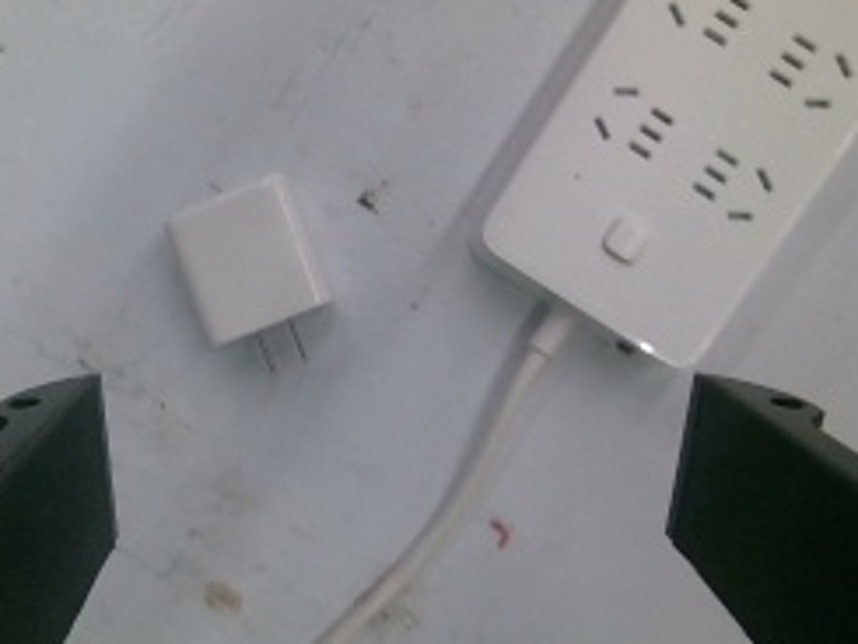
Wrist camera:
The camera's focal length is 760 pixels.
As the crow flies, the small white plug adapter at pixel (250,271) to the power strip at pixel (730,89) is 168 mm.
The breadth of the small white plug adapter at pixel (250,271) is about 43 mm.
